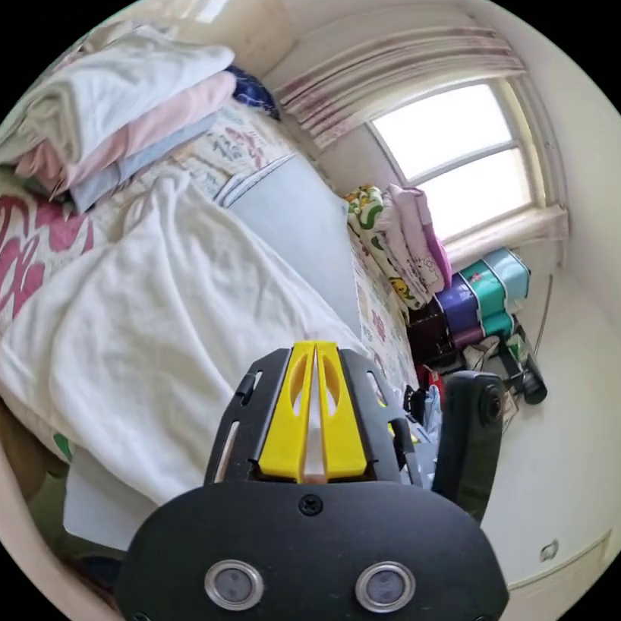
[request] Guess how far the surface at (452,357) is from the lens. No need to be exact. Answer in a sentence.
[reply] From the viewpoint of this photo, the surface at (452,357) is 197 centimeters away.
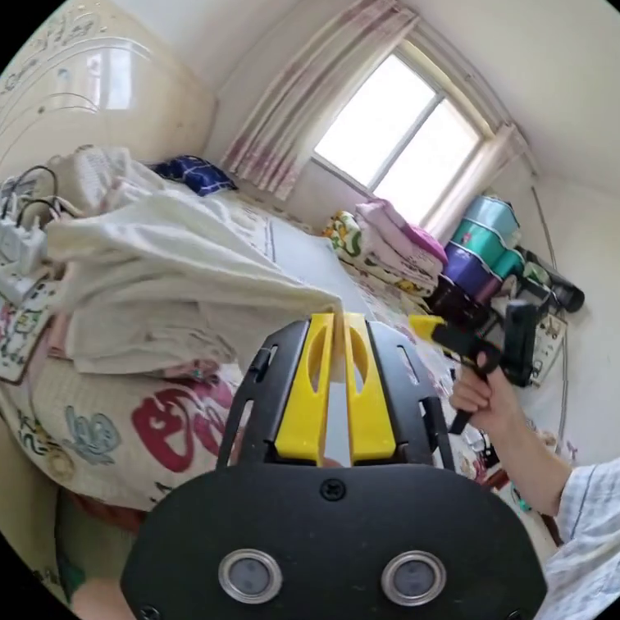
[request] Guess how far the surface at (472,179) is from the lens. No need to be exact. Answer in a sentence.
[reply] From the viewpoint of this photo, the surface at (472,179) is 182 centimeters away.
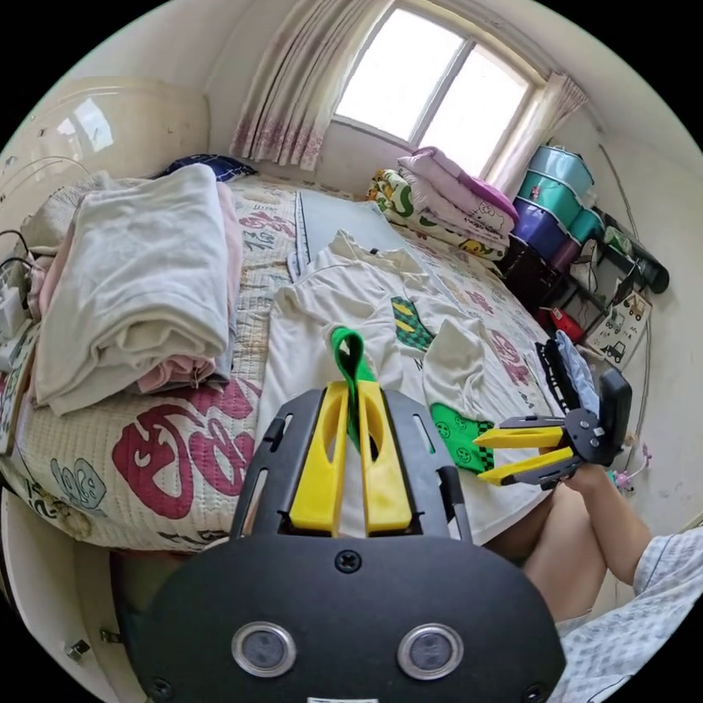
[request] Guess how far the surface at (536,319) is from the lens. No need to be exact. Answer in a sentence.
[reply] From the viewpoint of this photo, the surface at (536,319) is 173 centimeters away.
